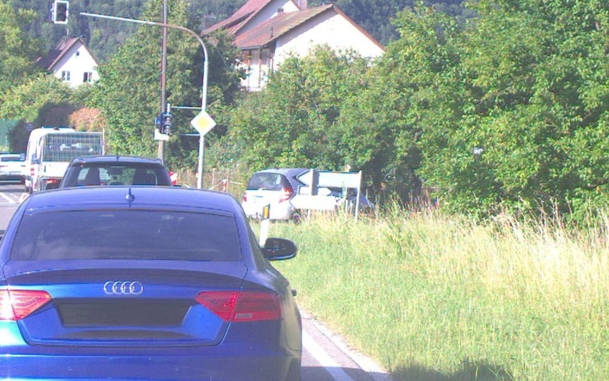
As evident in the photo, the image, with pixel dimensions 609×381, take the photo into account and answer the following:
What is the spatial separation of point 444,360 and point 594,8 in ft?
52.4

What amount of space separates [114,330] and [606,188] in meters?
22.4

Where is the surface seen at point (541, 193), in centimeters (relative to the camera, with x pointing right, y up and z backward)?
(338, -4, -2957)

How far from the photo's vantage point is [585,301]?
59.9 ft

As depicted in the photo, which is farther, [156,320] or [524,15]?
[524,15]

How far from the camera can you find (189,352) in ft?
31.7

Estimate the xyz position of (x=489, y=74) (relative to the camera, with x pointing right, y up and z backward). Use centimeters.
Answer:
(280, 174, -3126)

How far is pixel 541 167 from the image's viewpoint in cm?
2920

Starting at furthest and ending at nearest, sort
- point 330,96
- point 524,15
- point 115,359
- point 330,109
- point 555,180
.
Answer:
point 330,96
point 330,109
point 524,15
point 555,180
point 115,359

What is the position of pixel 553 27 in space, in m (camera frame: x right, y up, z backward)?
(3.64, 2.36, -30.20)

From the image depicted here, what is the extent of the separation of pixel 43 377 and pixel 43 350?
0.46 ft

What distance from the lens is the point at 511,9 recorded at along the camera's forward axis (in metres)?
32.4

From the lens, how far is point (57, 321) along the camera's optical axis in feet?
31.8

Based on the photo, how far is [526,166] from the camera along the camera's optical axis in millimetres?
29313

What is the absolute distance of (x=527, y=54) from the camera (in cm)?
2965

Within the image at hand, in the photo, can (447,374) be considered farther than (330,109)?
No

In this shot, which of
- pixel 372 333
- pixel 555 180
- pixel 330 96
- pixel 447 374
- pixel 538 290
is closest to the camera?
pixel 447 374

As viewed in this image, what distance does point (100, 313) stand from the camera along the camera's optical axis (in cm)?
972

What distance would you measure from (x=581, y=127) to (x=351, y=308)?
10210mm

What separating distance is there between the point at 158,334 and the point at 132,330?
19 centimetres

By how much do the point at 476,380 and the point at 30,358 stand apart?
462 cm

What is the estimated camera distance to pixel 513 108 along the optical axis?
31.2 meters

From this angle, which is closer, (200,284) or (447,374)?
(200,284)
